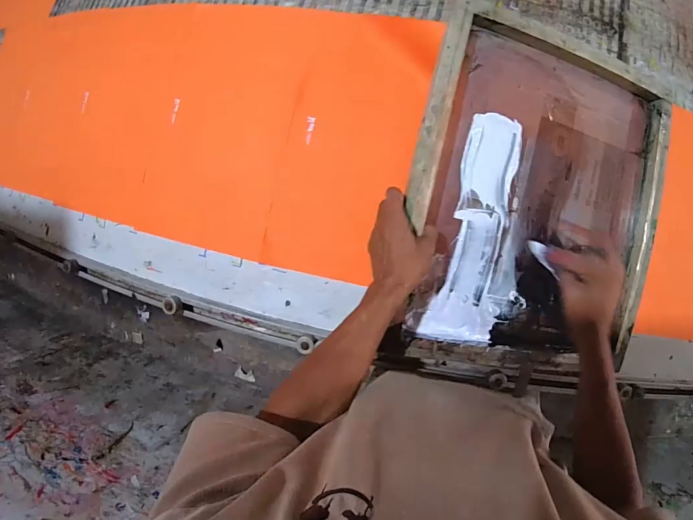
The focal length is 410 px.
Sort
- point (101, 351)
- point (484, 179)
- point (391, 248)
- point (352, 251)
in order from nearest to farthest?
point (391, 248) < point (484, 179) < point (352, 251) < point (101, 351)

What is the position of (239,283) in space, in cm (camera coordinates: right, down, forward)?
(-19.6, 4.3, 71.4)

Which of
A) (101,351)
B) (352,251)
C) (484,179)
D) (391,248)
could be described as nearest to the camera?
(391,248)

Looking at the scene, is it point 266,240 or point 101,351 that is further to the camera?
point 101,351

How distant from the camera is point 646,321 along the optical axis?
648 mm

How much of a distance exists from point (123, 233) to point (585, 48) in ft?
3.087

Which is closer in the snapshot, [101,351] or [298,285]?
[298,285]

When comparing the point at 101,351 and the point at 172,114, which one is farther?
the point at 101,351

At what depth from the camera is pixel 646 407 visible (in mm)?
1197

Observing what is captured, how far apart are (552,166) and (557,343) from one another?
30.4cm

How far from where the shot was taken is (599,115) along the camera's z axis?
1.865 feet

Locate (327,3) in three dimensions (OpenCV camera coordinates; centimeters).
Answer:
(-5.9, -47.7, 65.3)

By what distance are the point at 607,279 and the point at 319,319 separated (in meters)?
0.459

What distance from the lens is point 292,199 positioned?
2.256 ft

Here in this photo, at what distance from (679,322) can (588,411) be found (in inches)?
17.24

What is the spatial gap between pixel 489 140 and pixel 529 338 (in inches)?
13.19

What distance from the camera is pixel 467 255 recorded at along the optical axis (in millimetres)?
598

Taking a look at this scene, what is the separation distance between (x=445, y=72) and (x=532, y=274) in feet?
1.155

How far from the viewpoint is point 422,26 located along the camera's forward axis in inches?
24.85

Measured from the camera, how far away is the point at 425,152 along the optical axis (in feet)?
1.756

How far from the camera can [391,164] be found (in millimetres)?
657

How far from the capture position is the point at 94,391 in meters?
1.035

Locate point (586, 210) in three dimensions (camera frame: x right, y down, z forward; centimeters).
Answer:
(40.2, -8.2, 59.1)
